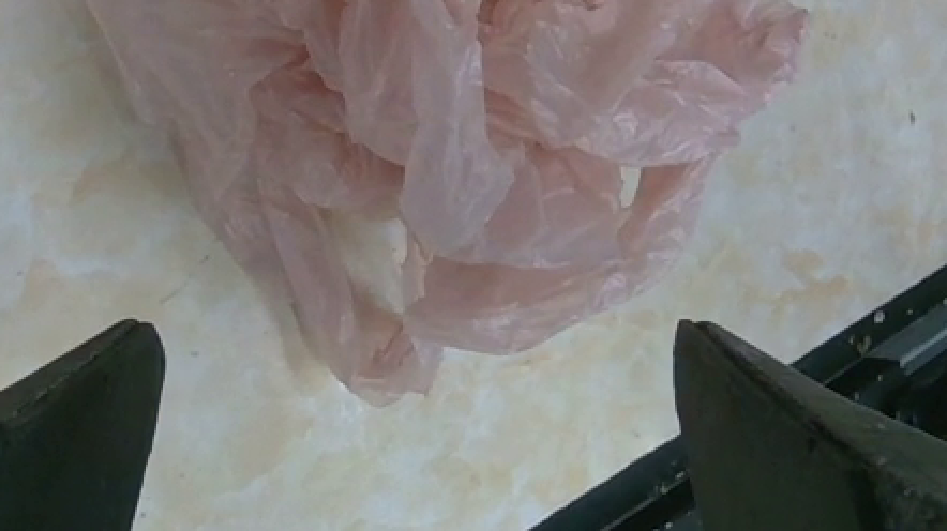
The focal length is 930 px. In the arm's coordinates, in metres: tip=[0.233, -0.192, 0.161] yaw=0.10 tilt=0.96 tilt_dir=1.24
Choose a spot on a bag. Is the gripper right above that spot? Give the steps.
Bag: at (463, 61)
Spot straight below the gripper: (160, 272)
Error right in the picture ≈ 0.029 m
Error up in the picture ≈ 0.050 m
Picture right, in the arm's axes = (cos(yaw), sin(yaw)) = (cos(0.10), sin(0.10)) = (0.995, 0.100)
Picture up, in the arm's axes = (-sin(yaw), cos(yaw)) = (-0.100, 0.995)
Move = error right × picture right + error up × picture up = 0.029 × (0.995, 0.100) + 0.050 × (-0.100, 0.995) = (0.024, 0.053) m
New position = tip + move = (0.233, -0.192) + (0.024, 0.053) = (0.257, -0.139) m
Distance to move = √(0.024² + 0.053²) = 0.058 m
Lined up (within 0.02 m)? 0.058 ≥ 0.02, so no
